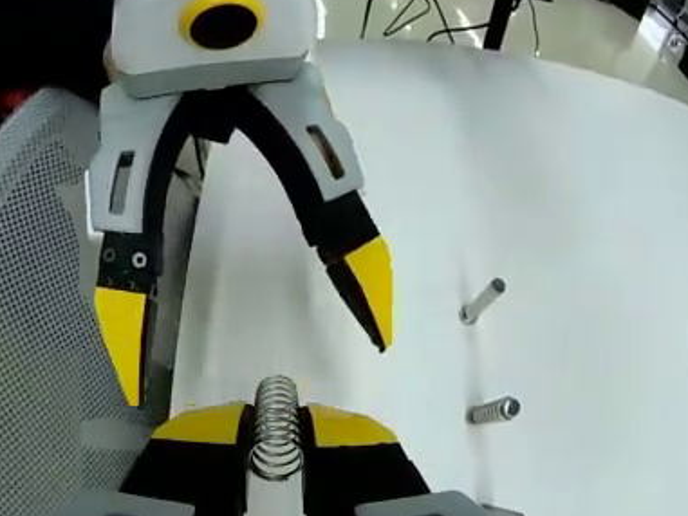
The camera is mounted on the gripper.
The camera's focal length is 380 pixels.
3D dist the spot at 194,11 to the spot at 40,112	17.9 centimeters
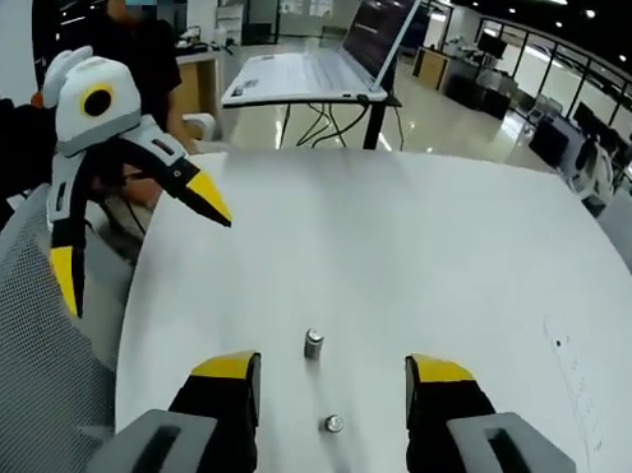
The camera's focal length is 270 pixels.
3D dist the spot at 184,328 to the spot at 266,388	11.1 centimeters
